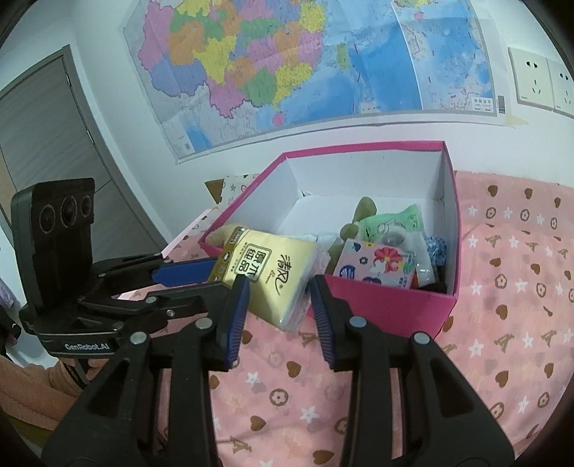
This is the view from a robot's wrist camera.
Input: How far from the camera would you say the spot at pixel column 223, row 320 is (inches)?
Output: 3.1 in
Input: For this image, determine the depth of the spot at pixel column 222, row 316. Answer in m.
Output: 0.081 m
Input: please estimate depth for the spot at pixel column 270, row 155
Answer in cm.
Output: 48.6 cm
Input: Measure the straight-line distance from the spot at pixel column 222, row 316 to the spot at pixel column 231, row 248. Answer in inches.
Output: 2.9 in
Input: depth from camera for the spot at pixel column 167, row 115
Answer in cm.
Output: 59.3 cm
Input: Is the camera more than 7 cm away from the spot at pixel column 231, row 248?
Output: yes
